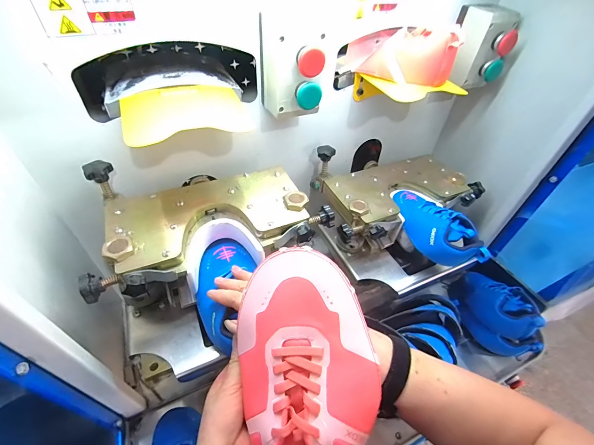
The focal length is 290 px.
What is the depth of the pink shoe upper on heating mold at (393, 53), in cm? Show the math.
Edge pixels: (341, 62), (457, 55)
Actual size: about 19.3 cm
Size in pixels = sqrt((457 - 341)^2 + (62 - 55)^2) = 116 px
Depth = focal length * actual size / size in pixels = 290 * 19.3 / 116 = 48.2 cm
